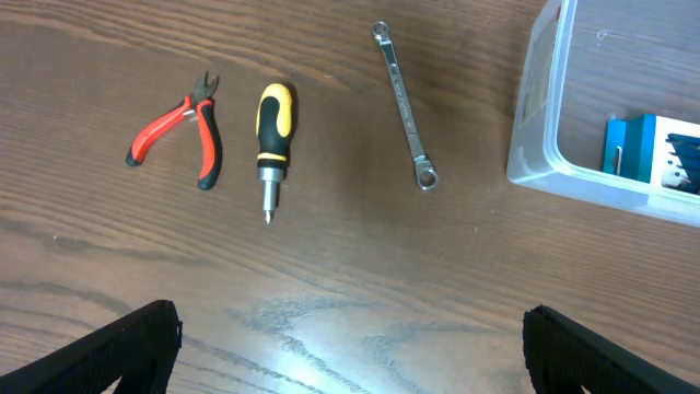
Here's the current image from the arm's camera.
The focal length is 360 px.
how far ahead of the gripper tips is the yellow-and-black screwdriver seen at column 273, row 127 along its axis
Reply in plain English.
For the fingertips to be even with the yellow-and-black screwdriver seen at column 273, row 127, the arm must advance 0.224 meters.
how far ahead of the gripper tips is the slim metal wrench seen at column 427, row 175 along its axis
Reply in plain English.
For the fingertips to be even with the slim metal wrench seen at column 427, row 175, the arm must advance 0.222 meters.
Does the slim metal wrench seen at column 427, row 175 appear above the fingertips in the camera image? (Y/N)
Y.
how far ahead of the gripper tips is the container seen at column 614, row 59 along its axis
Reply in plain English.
For the fingertips to be even with the container seen at column 614, row 59, the arm must advance 0.280 meters.
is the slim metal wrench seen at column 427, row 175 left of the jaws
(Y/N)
N
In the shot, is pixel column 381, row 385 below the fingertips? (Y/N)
Y.
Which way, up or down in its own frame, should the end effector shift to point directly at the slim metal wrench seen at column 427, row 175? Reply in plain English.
In the gripper's frame, the vertical direction toward the slim metal wrench seen at column 427, row 175 is down.
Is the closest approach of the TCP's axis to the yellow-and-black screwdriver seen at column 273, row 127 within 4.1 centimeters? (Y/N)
N
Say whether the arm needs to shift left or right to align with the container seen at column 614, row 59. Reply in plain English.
Relative to the end effector, the container seen at column 614, row 59 falls on the right.
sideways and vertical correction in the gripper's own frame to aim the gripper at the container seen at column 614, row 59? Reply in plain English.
To line the gripper up with the container seen at column 614, row 59 in its own frame, it should move 0.243 meters to the right and 0.044 meters up.
